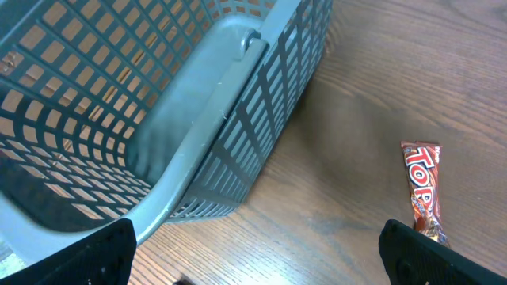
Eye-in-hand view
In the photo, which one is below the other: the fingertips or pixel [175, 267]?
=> Pixel [175, 267]
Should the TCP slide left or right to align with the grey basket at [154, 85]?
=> Left
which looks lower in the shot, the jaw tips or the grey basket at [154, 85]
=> The jaw tips
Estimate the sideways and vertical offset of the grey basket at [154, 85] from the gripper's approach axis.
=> Left 0.176 m; down 0.035 m
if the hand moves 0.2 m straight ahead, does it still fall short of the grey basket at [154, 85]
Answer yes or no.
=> Yes
